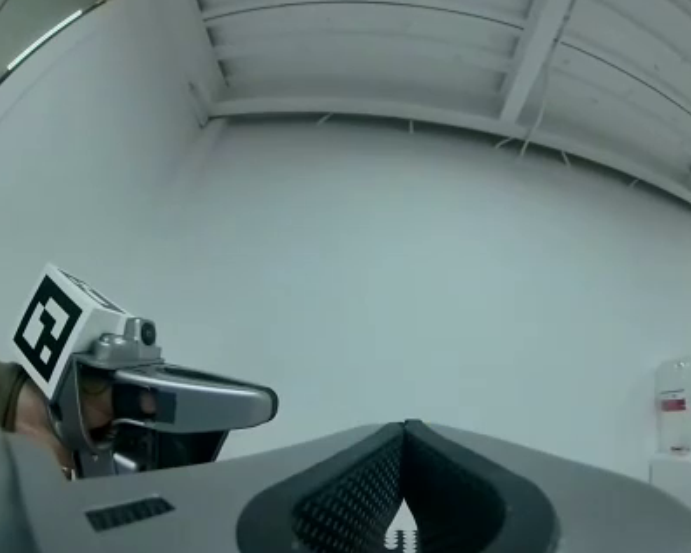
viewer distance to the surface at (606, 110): 103.5 centimeters
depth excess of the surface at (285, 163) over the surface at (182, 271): 22.6 centimeters
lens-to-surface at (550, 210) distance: 122.3 centimeters
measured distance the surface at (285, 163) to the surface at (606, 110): 210.6 centimeters
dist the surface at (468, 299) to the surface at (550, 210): 82.3 centimeters
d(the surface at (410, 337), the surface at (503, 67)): 161.9 centimeters
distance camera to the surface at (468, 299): 108.0 centimeters
